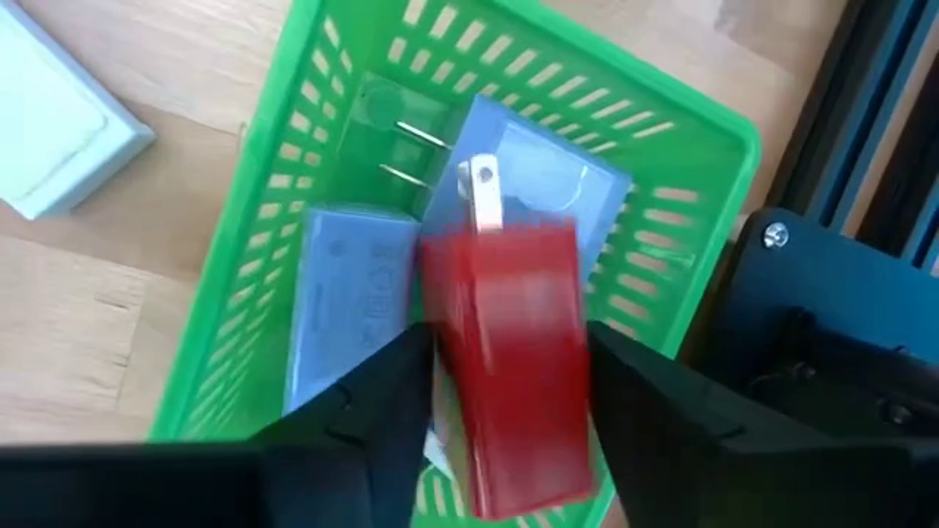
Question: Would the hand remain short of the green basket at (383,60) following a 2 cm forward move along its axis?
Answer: yes

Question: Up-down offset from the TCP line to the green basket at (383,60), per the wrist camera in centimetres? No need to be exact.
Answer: It's 6 cm up.

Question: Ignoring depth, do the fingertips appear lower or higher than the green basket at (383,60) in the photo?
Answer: The fingertips are lower in the photo.

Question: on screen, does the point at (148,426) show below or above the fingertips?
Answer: In the frame, the point at (148,426) is below the fingertips.

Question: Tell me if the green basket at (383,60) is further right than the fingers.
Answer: no

